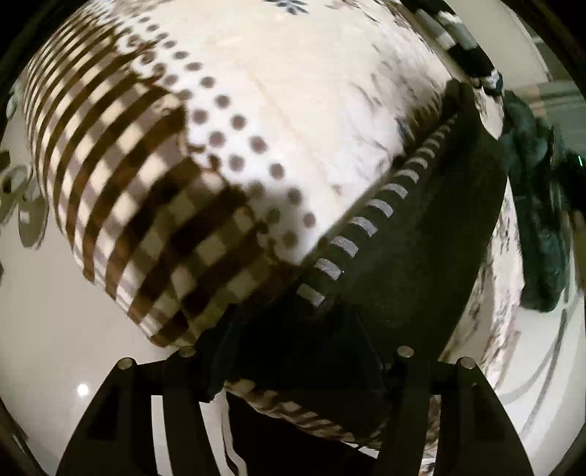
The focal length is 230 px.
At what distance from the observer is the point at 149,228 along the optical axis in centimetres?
11.0

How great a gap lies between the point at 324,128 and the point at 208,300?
0.145 meters

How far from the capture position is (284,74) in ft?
0.456

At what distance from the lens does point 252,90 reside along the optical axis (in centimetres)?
12.7

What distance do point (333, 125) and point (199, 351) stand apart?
172 millimetres

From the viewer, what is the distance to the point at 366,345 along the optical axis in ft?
0.267

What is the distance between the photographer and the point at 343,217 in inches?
6.16

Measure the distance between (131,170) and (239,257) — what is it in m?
0.086

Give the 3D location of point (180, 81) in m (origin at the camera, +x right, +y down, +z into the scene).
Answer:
(-0.076, -0.108, 0.103)

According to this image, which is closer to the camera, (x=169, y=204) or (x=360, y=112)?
(x=169, y=204)

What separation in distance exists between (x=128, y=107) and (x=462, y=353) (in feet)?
1.659

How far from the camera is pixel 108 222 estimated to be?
10.3cm

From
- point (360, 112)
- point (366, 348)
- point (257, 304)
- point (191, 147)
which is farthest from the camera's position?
point (360, 112)

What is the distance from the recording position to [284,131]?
0.138 m

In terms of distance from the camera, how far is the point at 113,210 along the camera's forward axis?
3.99 inches

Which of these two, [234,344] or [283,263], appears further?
[283,263]

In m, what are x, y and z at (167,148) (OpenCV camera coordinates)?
(-0.074, -0.056, 0.104)

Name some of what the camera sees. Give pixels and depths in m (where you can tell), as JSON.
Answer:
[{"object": "white patterned cloth", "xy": [293, 110], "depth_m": 0.142}, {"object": "black garment", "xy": [421, 256]}]
